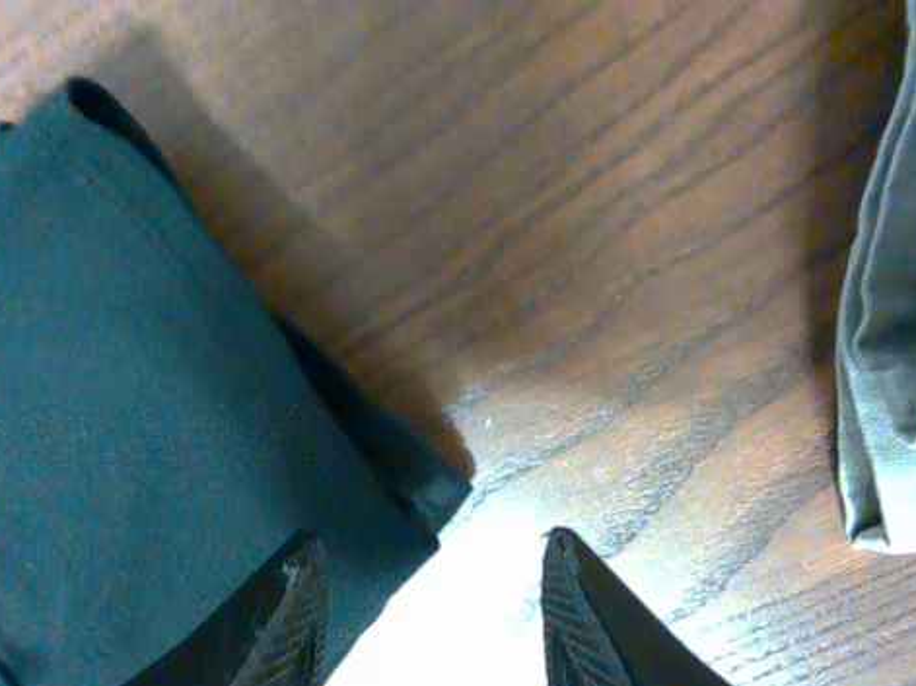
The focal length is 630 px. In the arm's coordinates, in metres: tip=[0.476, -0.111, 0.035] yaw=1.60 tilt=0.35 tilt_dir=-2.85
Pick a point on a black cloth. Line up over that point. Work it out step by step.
Black cloth: at (88, 444)
Going straight down, the gripper lands at: (454, 490)
Error right in the image: about -0.084 m
Error up in the image: about 0.007 m
Image right, in the arm's axes = (cos(yaw), sin(yaw)) = (cos(1.60), sin(1.60)) = (-0.029, 1.000)
Image up, in the arm's axes = (-sin(yaw), cos(yaw)) = (-1.000, -0.029)
Move = error right * image right + error up * image up = -0.084 * (-0.029, 1.000) + 0.007 * (-1.000, -0.029) = (-0.005, -0.084) m
Target = tip + move = (0.476, -0.111) + (-0.005, -0.084) = (0.471, -0.195) m
Distance to move = sqrt((-0.005)^2 + (-0.084)^2) = 0.084 m
Lined up already (within 0.02 m)? 0.084 >= 0.02, so no
